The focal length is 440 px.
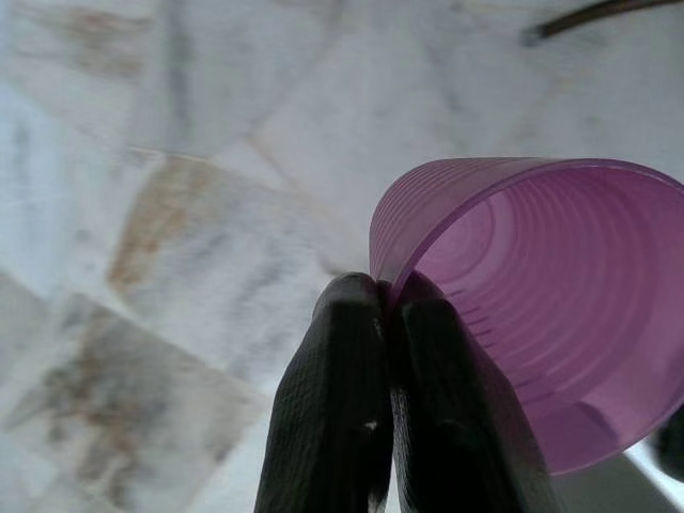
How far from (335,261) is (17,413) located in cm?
74.4

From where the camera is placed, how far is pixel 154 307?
81.8 centimetres

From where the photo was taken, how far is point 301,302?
0.737 m

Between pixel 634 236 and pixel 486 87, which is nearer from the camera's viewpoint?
pixel 634 236

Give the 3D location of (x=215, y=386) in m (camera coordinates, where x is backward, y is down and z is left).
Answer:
(-0.789, 0.238, 0.240)

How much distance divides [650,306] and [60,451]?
3.473 feet

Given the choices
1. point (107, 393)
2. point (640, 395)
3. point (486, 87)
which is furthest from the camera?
point (107, 393)

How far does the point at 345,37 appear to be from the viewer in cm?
78.0

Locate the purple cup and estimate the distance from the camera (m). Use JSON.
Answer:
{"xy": [544, 310], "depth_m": 0.146}

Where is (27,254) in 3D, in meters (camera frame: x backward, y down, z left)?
(-0.886, -0.002, 0.659)

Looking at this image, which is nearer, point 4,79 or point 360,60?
point 360,60

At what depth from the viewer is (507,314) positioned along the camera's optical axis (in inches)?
6.14

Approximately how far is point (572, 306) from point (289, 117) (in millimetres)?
724

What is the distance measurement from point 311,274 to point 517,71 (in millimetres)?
485

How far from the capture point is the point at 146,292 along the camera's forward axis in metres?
0.822

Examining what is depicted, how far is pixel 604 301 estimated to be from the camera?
129mm

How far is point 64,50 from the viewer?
2.896 ft

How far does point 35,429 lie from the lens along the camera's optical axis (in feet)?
2.862
